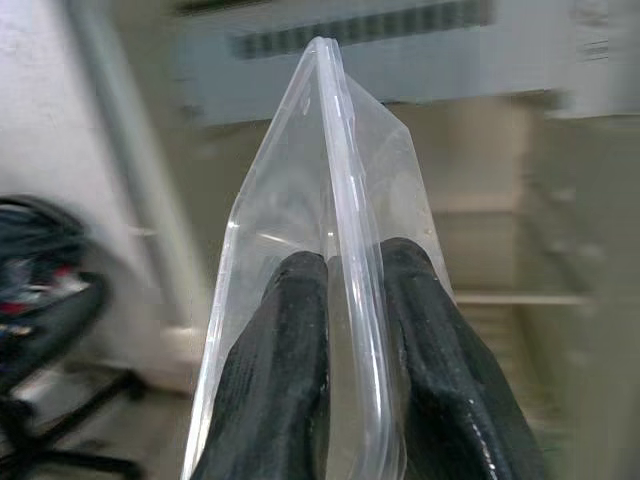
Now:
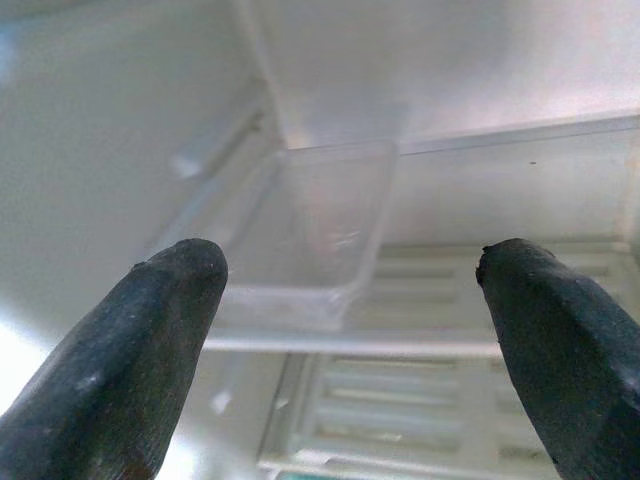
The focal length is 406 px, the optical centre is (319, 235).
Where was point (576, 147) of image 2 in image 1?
[476, 227]
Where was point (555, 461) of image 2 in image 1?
on the gripper
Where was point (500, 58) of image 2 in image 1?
[434, 176]
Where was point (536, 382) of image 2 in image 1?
on the gripper
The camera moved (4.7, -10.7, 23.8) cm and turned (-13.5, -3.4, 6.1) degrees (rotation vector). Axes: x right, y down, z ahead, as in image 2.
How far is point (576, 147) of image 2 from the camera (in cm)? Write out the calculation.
In image 1: (476, 227)
Lens distortion: small
Without the rotation = (476, 227) rotated by (13.5, 3.4, -6.1) degrees = (504, 108)
Disparity in x = 504 - 576 = -72 px
Pixels from centre = 504 - 319 = 185 px
Depth = (focal length × move right - pixels from centre × move ahead) / disparity = (406 × 4.7 - 185 × 23.8) / (-72) = (1908.2 - 4403) / (-72) = -2494.8 / (-72) = 34.7 cm
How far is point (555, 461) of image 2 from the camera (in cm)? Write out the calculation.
In image 1: it moves with the camera, so can't triangulate
Estimated depth ≈ 7.2 cm
